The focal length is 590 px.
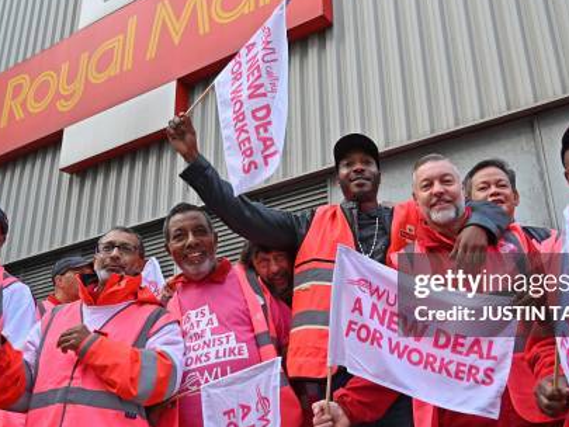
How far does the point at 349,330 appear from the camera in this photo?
7.51 feet

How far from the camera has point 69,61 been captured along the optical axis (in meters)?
8.48

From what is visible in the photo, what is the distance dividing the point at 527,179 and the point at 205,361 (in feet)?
9.67

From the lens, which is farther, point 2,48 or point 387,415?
point 2,48

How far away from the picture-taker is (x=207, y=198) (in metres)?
3.02

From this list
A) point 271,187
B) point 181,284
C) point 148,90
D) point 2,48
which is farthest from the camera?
point 2,48

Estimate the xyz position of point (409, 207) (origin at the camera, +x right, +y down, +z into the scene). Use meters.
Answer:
(0.62, -0.03, 2.86)

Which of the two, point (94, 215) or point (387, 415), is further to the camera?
point (94, 215)

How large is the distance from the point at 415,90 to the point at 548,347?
355cm

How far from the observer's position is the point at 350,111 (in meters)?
5.63

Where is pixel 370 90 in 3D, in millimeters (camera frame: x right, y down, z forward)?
(822, -1177, 5548)

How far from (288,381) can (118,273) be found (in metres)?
1.13

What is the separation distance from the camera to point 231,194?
300cm

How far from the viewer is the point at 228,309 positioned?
9.54 ft

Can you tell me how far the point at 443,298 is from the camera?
7.39ft

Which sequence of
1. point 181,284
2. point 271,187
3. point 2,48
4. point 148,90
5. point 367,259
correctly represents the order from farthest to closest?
point 2,48, point 148,90, point 271,187, point 181,284, point 367,259

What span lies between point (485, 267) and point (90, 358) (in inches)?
64.9

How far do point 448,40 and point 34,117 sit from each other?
244 inches

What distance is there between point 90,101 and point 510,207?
21.1 feet

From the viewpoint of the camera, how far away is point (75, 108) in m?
8.14

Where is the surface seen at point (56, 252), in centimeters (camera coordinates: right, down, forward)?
(-299, 50, 793)

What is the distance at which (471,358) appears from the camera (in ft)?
7.10

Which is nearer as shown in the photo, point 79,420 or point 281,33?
point 79,420
